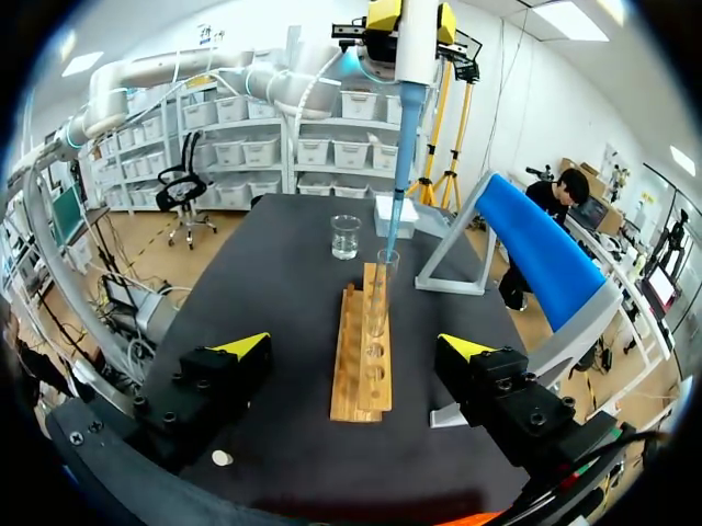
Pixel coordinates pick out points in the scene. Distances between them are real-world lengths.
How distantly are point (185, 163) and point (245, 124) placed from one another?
640mm

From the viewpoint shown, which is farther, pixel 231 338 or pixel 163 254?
pixel 163 254

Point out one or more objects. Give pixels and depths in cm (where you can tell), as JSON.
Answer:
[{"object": "test tube", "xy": [380, 294], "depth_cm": 23.4}, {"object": "pipette", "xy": [418, 49]}]

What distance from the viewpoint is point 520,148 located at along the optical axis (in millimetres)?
2005

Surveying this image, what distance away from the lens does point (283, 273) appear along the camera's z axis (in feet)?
1.56

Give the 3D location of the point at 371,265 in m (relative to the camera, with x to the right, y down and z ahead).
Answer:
(0.026, 0.017, 0.385)

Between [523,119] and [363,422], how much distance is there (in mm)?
3043

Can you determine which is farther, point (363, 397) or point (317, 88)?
point (317, 88)

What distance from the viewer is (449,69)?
3.911 ft

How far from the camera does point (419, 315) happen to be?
0.41 metres

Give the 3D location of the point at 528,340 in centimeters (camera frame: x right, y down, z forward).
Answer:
(122.2, 60.0, 122.1)

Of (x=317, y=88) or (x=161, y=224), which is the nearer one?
(x=317, y=88)

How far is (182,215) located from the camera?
2044 mm

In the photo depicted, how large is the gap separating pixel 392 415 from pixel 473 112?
260.4cm

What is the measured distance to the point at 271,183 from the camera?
6.420 feet

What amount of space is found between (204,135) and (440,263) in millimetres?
2626

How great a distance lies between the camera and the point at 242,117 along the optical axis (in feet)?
5.16

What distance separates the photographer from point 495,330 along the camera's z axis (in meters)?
0.38
